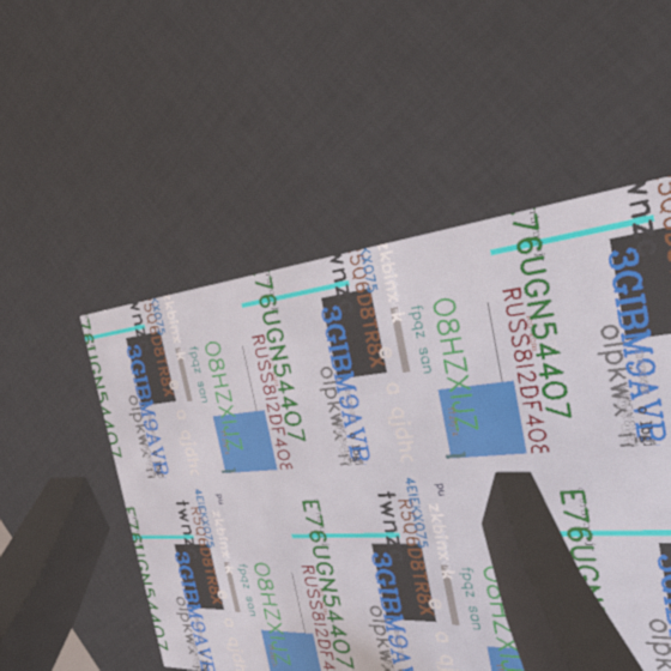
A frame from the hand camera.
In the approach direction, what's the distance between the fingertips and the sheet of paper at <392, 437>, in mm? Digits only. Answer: 89
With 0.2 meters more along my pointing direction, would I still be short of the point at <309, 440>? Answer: Nope
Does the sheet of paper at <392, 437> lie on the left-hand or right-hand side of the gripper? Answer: right
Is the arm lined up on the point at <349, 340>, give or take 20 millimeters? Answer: Nope
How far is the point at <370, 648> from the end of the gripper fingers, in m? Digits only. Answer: 0.183
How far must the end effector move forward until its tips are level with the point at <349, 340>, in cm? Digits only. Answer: 11.6
